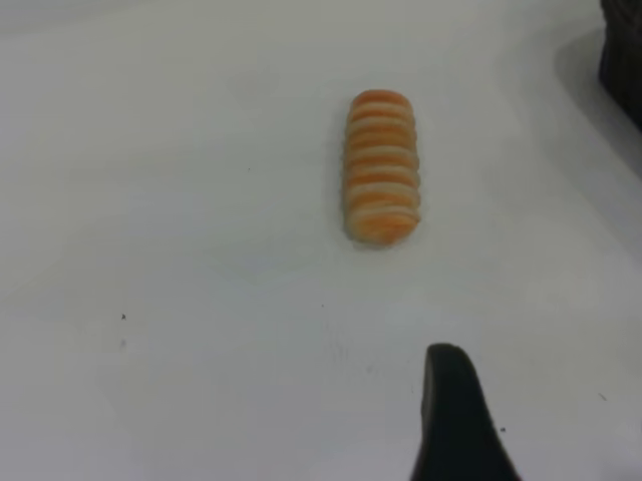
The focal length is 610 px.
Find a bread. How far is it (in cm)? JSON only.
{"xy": [382, 200], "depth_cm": 50.0}
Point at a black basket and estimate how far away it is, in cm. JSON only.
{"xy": [620, 67], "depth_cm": 56.8}
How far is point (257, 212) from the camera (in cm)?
53.0
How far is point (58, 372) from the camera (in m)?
0.46
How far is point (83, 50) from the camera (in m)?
0.60
